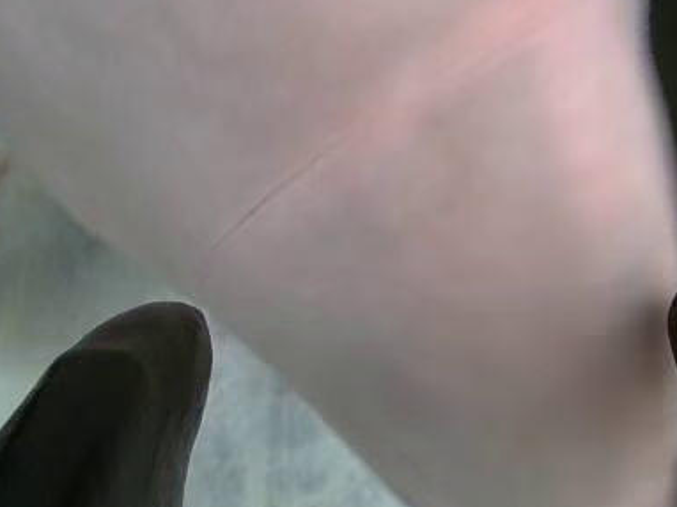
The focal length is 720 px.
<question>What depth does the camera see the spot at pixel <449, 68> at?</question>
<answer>about 96 millimetres</answer>
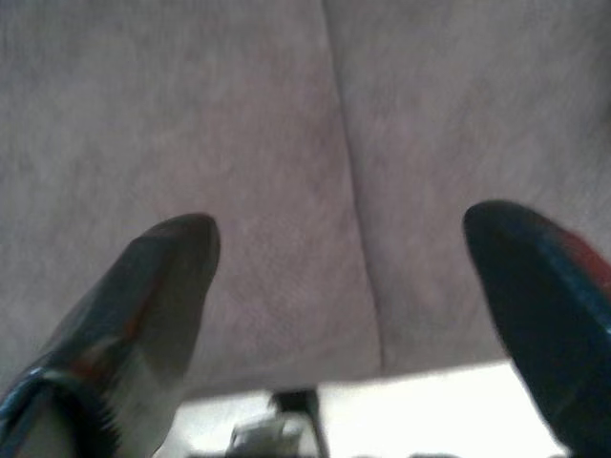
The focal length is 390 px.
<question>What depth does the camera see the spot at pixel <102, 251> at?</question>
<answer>about 237 millimetres</answer>
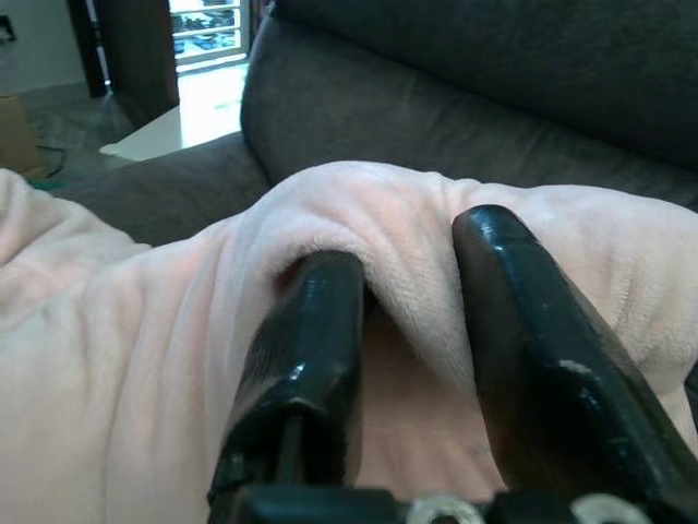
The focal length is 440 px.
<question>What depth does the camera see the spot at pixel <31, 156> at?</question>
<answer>about 1043 millimetres</answer>
